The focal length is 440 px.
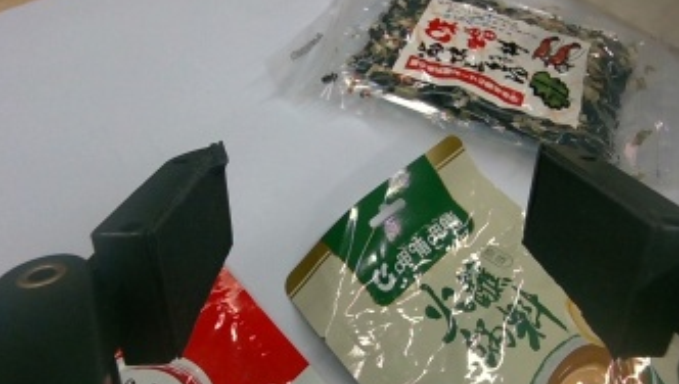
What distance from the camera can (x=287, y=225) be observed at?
9.21 inches

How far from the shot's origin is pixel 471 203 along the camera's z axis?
240 millimetres

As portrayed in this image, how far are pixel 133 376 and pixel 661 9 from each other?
16.37 inches

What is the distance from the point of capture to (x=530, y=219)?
0.106 meters

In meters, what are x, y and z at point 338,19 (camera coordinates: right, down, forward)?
(-0.001, -0.126, 0.324)

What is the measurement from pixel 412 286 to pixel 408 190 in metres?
0.050

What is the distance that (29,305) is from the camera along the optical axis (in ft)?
0.214

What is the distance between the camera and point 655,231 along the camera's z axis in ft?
0.233

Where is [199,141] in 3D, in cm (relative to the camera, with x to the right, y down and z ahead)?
(-8.3, -3.0, 26.3)

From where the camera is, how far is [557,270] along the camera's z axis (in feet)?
0.318

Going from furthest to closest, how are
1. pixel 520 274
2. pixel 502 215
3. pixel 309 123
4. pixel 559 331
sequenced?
pixel 309 123 > pixel 502 215 > pixel 520 274 > pixel 559 331

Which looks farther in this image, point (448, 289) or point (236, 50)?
point (236, 50)

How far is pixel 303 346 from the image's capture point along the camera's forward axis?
19.9 cm

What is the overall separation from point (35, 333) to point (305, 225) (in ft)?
0.578

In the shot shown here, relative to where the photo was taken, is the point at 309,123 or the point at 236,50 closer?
the point at 309,123

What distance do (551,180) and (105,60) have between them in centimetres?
30.0

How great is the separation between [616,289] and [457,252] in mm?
147

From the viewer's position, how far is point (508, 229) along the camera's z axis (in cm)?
23.7

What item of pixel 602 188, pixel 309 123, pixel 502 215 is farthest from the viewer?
pixel 309 123

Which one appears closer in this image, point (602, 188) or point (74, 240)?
point (602, 188)

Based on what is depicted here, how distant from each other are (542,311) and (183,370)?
161mm

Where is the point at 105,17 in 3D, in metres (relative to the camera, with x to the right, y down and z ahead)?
(-0.171, -0.128, 0.326)

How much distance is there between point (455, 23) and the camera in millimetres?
317
